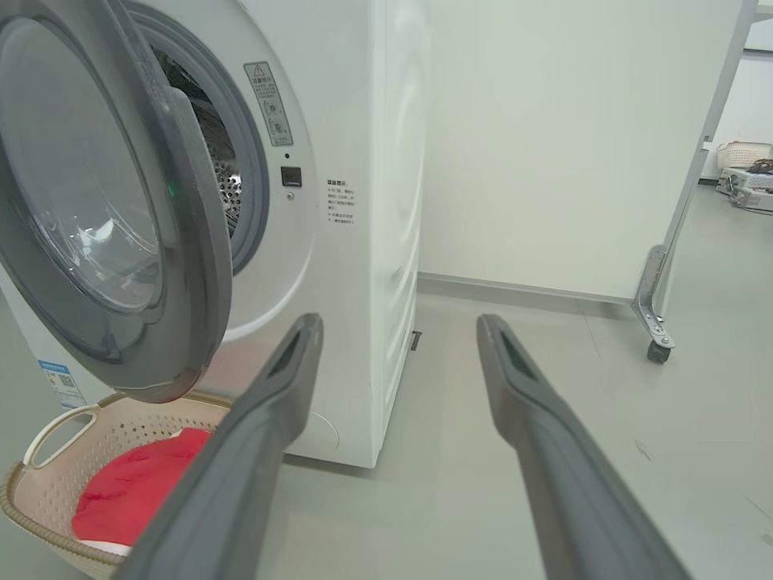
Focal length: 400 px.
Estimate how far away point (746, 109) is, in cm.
238.9
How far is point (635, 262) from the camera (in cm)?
94.9
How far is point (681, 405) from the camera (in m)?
0.770
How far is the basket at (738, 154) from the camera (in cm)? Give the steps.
Real size ≈ 30.3 cm
Endpoints: (718, 156), (771, 153)
Size in the image = sqrt((771 - 718)^2 + (156 - 153)^2) = 53 px
Distance from the camera = focal length * real size / size in the image = 400 * 30.3 / 53 = 228.7 cm
